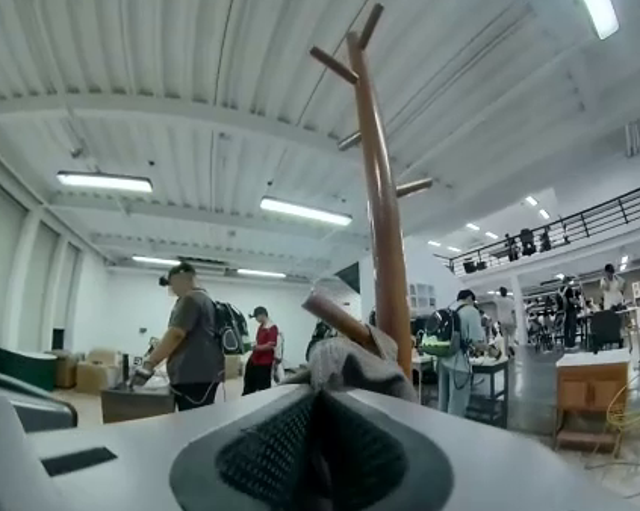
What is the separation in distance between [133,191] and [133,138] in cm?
117.1

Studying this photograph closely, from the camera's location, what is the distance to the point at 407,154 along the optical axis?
2415 mm

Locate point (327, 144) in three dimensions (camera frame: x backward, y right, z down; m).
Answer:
(-2.165, 0.077, -1.108)

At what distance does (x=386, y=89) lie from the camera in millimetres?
1672

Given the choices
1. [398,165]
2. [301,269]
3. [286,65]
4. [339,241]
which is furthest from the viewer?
[301,269]

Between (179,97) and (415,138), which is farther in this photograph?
(415,138)

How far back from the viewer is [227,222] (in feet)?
11.80

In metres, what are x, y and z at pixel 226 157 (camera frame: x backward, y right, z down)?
(-2.409, -1.063, -1.125)

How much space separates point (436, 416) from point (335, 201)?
11.279 ft

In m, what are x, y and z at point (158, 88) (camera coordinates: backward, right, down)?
(-1.483, -1.375, -1.464)

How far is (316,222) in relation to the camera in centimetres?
406.4

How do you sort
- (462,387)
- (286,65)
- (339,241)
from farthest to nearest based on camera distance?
(339,241) → (462,387) → (286,65)

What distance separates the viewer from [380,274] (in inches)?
8.51

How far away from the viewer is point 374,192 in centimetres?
24.0

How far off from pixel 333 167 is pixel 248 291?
3.69 meters

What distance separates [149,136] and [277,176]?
60.88 inches

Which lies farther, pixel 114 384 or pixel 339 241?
pixel 339 241

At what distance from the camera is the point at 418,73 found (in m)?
1.50

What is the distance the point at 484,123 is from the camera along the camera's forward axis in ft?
6.13

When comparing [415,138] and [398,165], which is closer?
[415,138]

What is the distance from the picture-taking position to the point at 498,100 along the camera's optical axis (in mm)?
1480

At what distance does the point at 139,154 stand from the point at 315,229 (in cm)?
297.7

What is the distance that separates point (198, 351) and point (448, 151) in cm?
308.4
